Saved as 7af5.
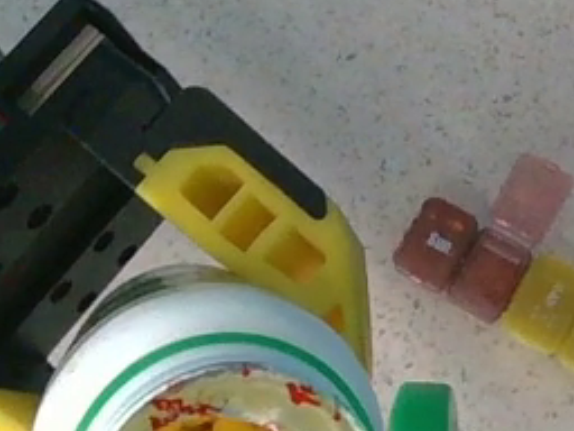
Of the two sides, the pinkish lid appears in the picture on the right.
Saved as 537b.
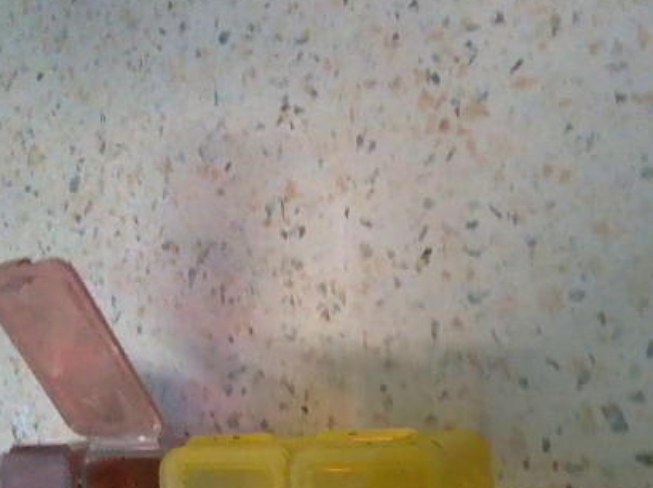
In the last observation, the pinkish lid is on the left.
